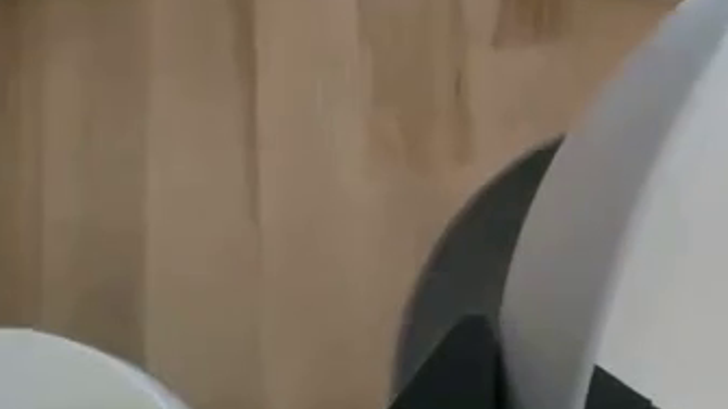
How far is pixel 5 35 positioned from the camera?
32.9cm

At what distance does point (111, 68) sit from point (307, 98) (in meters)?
0.09

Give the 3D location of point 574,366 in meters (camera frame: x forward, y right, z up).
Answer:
(0.070, 0.022, -0.016)

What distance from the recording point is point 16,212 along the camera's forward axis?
307mm

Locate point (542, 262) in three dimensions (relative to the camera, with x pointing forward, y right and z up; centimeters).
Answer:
(8.9, 2.3, -0.7)

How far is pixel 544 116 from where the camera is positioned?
0.28 metres

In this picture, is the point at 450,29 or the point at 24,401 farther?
the point at 450,29

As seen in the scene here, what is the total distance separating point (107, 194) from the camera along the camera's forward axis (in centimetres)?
30.1

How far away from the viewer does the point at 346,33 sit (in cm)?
30.0

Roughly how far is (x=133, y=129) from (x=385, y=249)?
118 millimetres

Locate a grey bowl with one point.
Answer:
[461, 273]

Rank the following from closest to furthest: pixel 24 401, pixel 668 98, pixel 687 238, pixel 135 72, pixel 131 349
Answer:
pixel 668 98
pixel 687 238
pixel 24 401
pixel 131 349
pixel 135 72

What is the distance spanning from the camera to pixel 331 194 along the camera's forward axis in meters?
0.28

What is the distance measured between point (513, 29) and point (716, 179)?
187 millimetres

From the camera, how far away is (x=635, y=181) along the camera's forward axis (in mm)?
70

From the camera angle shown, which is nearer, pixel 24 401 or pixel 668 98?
pixel 668 98

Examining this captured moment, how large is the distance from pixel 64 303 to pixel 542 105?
0.671 ft

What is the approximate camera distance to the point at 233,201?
29.1 cm
